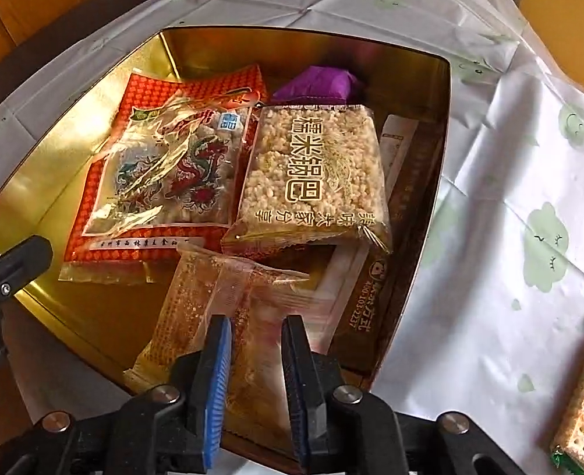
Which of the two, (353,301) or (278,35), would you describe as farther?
(278,35)

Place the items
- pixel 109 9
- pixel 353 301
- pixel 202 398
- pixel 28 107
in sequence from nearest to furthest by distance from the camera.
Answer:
pixel 202 398, pixel 353 301, pixel 28 107, pixel 109 9

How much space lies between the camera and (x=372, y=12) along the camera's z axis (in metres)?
0.367

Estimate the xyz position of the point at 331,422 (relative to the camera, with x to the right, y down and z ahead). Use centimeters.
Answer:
(0.9, 4.0, 7.1)

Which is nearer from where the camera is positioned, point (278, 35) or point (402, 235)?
point (402, 235)

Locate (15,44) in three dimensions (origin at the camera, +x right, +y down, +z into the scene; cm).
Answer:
(-62.8, -45.1, 55.5)

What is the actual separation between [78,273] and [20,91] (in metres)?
0.394

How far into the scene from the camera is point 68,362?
0.625 feet

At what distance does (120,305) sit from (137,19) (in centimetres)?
46.4

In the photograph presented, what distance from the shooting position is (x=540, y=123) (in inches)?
9.35

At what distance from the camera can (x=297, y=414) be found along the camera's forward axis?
0.074 m

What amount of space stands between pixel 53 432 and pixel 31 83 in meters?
0.552

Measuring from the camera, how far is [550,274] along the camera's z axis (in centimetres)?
19.0

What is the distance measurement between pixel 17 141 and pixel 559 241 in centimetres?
54.0

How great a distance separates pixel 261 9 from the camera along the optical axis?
1.296 ft

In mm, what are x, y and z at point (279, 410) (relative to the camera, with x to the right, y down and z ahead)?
(-4, 75, 143)

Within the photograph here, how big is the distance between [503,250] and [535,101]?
0.161 metres

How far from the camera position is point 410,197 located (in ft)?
0.647

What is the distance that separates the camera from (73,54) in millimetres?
420

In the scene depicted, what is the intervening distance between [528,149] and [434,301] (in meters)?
0.149

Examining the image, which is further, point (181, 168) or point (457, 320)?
point (181, 168)

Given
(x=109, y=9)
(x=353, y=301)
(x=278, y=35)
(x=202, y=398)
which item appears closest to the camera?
(x=202, y=398)

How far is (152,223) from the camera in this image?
216 millimetres
